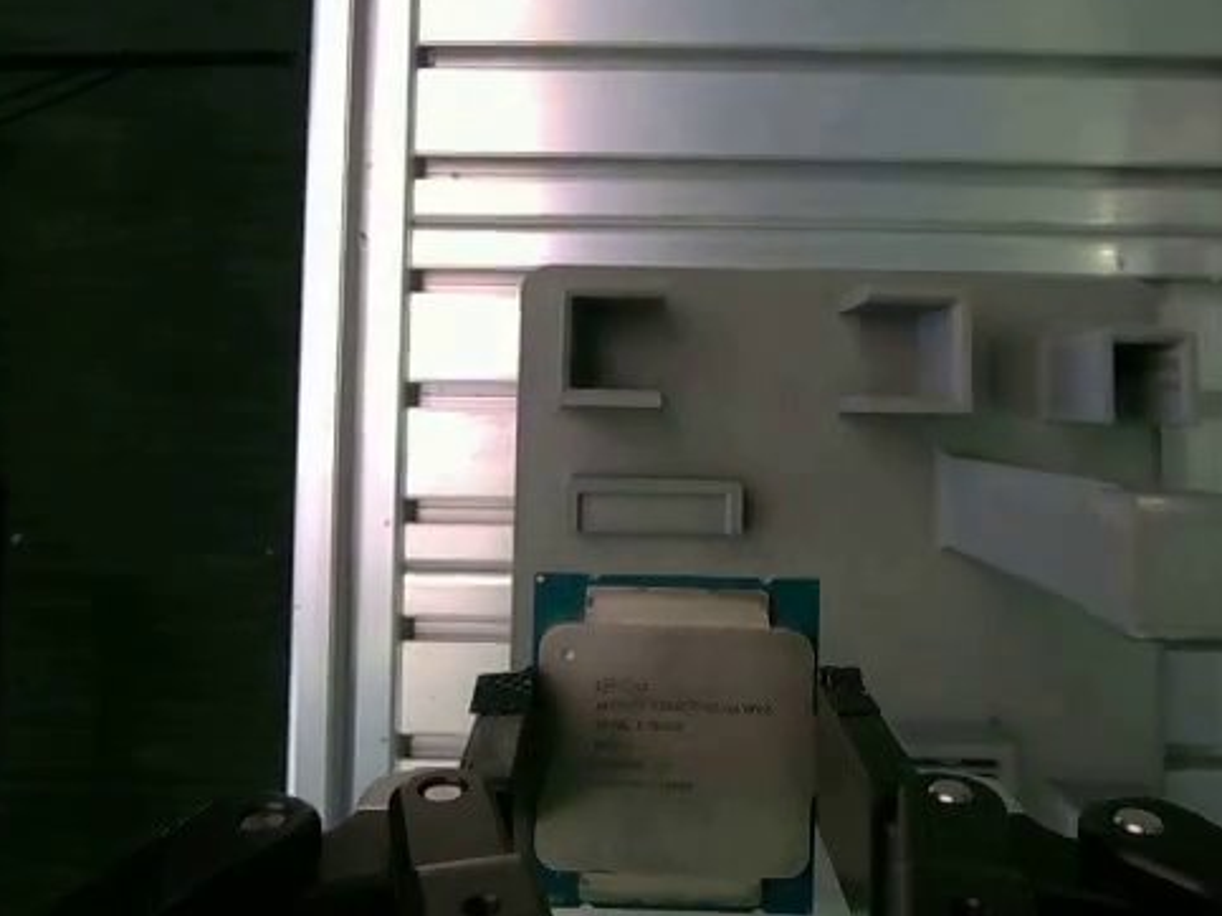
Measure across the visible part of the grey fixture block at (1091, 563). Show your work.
Actual size: about 2.7 cm
Edge pixels: (1085, 609), (1104, 484)
Apparent size = sqrt((1104 - 1085)^2 + (609 - 484)^2) = 126 px
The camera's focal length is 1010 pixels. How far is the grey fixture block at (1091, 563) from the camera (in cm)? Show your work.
Distance from the camera = focal length * actual size / apparent size = 1010 * 2.7 / 126 = 21.6 cm
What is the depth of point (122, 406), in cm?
118.7
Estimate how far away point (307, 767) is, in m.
0.339
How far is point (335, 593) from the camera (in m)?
0.343
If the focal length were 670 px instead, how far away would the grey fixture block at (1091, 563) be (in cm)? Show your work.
Distance from the camera = focal length * actual size / apparent size = 670 * 2.7 / 126 = 14.4 cm
